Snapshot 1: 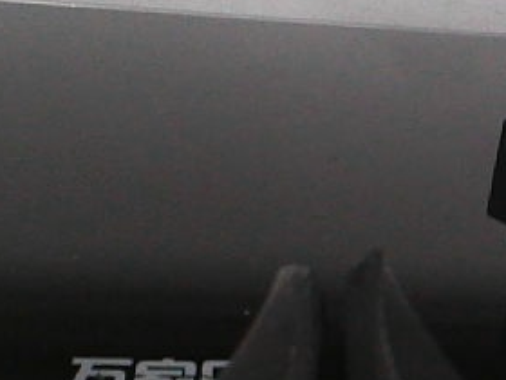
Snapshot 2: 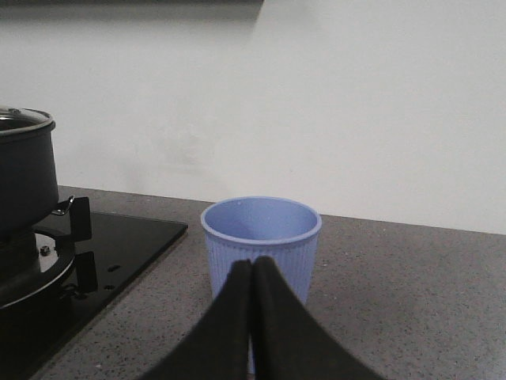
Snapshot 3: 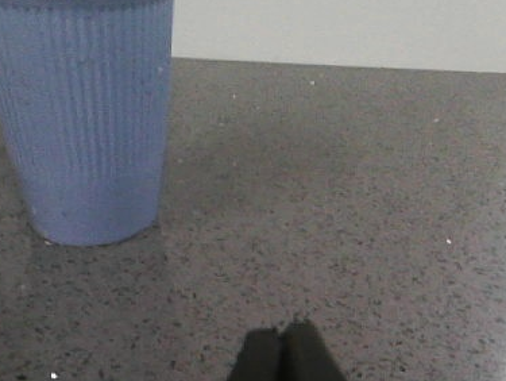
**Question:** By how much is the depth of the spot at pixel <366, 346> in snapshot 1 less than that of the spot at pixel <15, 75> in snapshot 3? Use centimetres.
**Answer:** 15.5

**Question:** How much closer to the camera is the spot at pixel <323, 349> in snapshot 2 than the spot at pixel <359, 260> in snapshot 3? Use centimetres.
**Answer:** 21.4

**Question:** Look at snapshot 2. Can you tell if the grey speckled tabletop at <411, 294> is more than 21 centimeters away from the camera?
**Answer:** Yes.

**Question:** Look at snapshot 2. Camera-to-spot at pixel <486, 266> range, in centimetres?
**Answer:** 42.6

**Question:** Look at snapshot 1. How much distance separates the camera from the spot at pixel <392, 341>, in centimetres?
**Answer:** 8.7

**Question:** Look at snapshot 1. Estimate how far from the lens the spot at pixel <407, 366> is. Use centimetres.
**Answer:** 8.2

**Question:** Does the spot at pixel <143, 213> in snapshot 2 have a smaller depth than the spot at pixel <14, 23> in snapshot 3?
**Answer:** No.

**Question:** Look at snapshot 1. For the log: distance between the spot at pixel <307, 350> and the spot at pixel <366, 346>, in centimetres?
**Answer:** 0.6

